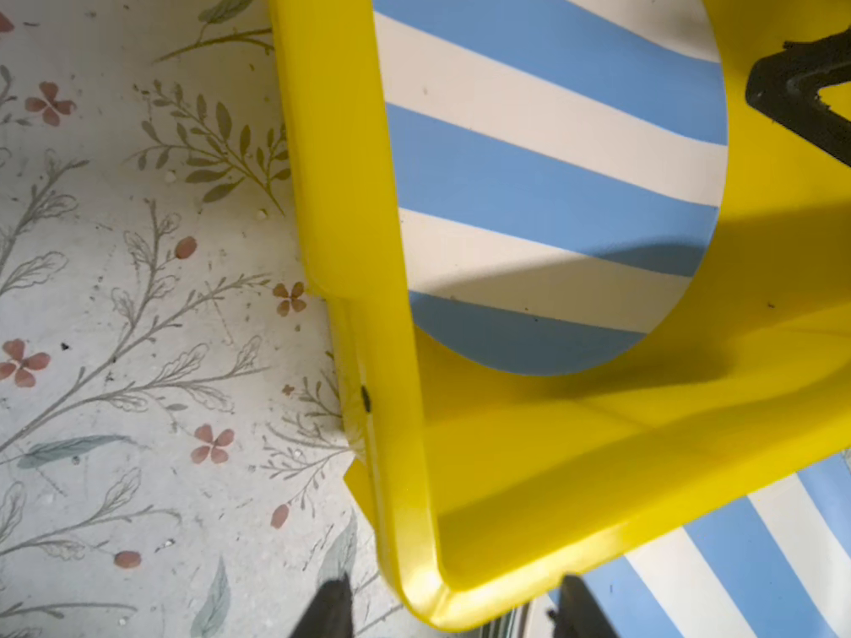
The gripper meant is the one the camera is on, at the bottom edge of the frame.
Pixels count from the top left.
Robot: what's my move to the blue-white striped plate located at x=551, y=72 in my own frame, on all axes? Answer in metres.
Right: 0.046 m, up: 0.056 m, forward: 0.184 m
